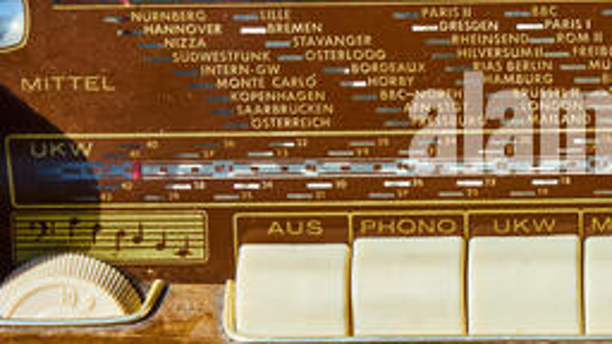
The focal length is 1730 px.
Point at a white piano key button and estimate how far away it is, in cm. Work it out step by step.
Position in the image: (292, 290)
Endpoints: (235, 295), (345, 287)
Size in the image = √((345 − 235)² + (295 − 287)²) = 110 px
Real size ≈ 2.3 cm
Depth = focal length × real size ÷ size in the image = 1730 × 2.3 ÷ 110 = 36.2 cm
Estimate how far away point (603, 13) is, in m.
0.358
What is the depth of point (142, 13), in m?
0.360
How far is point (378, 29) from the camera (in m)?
0.360
